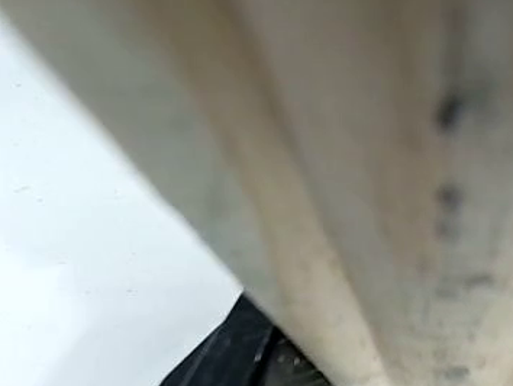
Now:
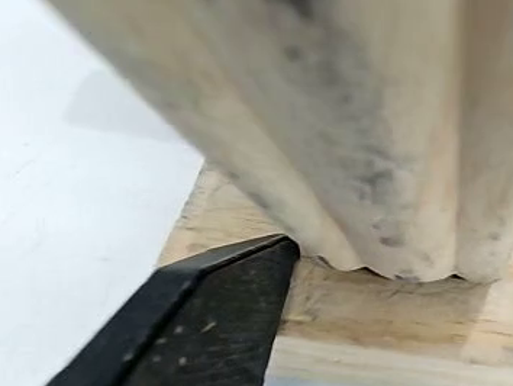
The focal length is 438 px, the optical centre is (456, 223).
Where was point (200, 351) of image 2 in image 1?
on the gripper
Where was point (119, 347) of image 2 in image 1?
on the gripper
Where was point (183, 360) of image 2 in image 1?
on the gripper
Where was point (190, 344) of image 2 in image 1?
on the gripper
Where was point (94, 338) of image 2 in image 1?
on the gripper
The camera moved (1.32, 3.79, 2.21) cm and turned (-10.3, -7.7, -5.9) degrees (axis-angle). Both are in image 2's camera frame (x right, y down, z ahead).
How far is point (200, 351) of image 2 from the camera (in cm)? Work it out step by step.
Match in image 1: it moves with the camera, so can't triangulate
Depth: about 6.8 cm
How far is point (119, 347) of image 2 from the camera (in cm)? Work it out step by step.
Match in image 1: it moves with the camera, so can't triangulate
Depth: about 5.9 cm
